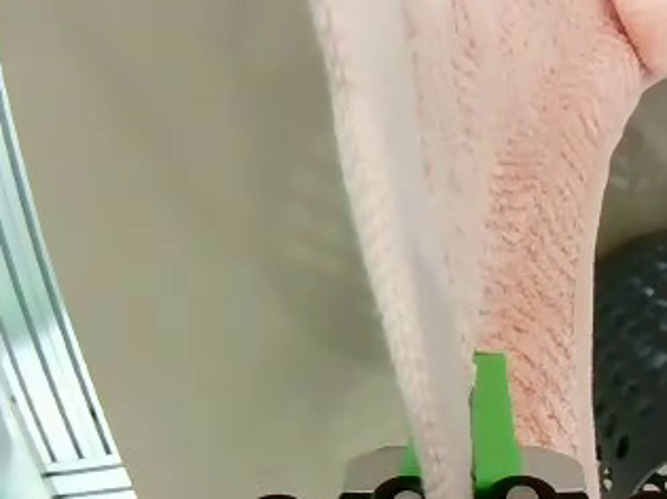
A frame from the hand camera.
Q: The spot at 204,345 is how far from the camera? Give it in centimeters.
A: Somewhere near 52.6cm.
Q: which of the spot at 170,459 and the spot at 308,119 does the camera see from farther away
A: The spot at 170,459 is further.
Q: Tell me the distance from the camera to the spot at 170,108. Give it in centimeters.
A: It's 46.0cm away.
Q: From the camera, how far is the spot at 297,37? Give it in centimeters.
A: Looks like 45.0cm.
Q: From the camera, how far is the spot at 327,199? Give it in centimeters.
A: It's roughly 49.2cm from the lens.
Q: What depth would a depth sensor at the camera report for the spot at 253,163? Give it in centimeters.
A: Looks like 47.9cm.
